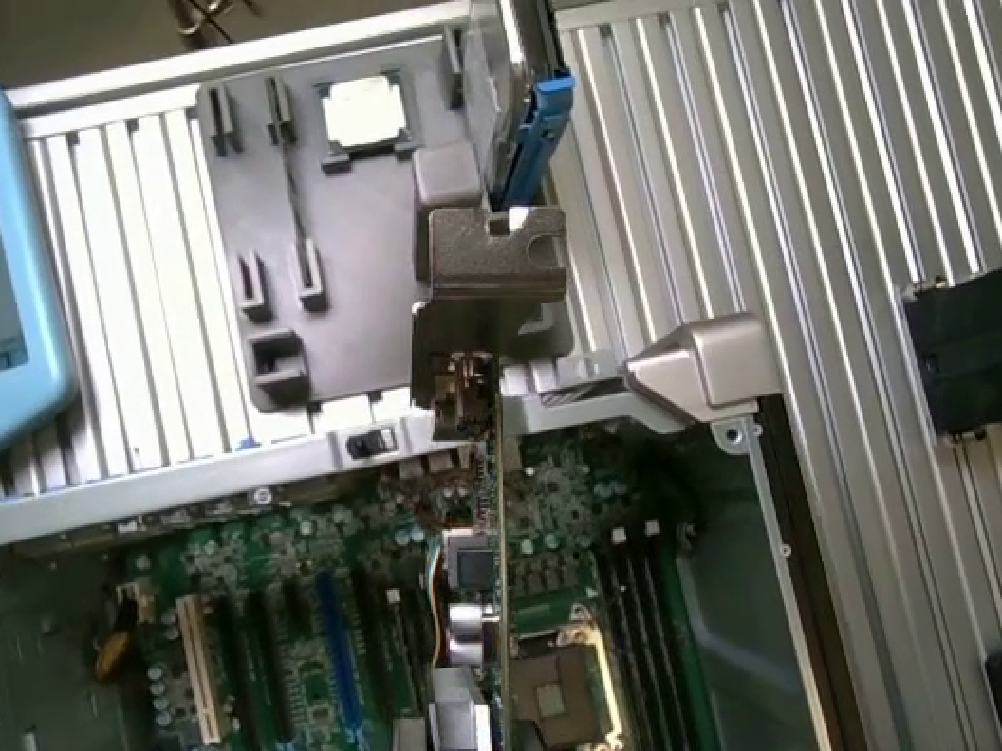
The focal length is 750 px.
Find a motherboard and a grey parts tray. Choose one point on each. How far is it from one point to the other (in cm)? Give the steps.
Motherboard: pixel (283, 626), depth ≈ 44.4 cm
Grey parts tray: pixel (317, 213), depth ≈ 47.7 cm
Difference across the image ≈ 25.8 cm
Depth difference = 47.7 - 44.4 = 3.3 cm
Straight-line distance = √(difference across the image² + depth difference²) = √(25.8² + 3.3²) = 26.0 cm
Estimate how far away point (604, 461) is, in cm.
45.0
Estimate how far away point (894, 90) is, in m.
0.49
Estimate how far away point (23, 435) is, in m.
0.44
